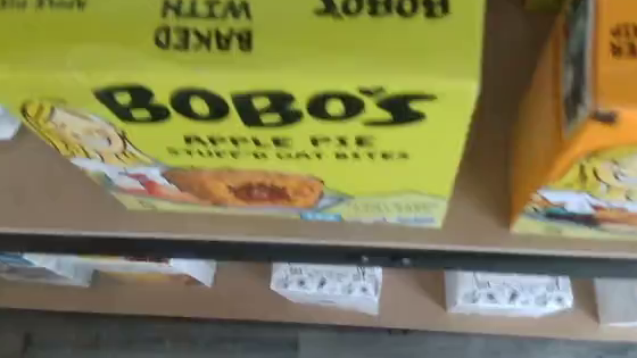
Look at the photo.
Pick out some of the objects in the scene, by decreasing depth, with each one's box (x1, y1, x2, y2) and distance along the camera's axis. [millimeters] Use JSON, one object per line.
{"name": "white snack bag", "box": [80, 256, 216, 288], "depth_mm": 893}
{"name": "small white box", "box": [271, 263, 382, 315], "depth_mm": 782}
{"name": "small white box", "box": [445, 272, 573, 317], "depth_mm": 769}

